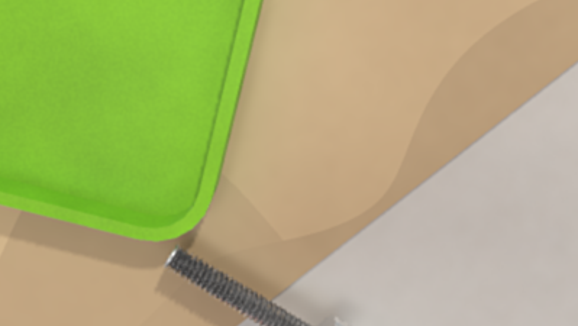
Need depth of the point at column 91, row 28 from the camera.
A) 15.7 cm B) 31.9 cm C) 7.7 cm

A)

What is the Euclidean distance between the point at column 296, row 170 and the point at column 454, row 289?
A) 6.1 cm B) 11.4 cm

A)

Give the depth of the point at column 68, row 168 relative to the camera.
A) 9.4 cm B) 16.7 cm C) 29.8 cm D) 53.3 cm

B)

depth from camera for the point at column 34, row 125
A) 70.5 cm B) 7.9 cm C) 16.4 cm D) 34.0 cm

C)

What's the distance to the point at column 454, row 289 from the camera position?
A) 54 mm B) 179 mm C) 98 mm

B)

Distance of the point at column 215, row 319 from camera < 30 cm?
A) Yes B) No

A)

